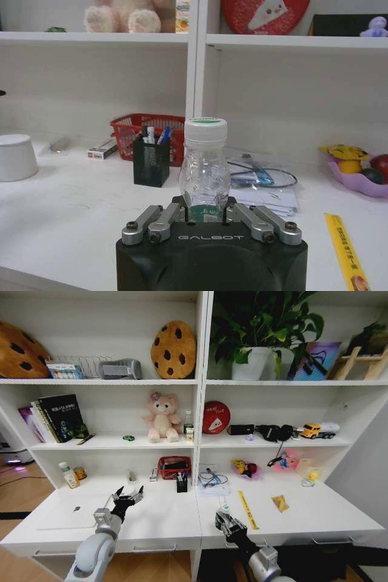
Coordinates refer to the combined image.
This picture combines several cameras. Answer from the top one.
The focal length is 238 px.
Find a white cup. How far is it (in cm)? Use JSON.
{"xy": [15, 156], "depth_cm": 55.9}
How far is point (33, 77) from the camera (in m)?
0.904
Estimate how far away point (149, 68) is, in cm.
78.5
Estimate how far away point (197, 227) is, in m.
0.135
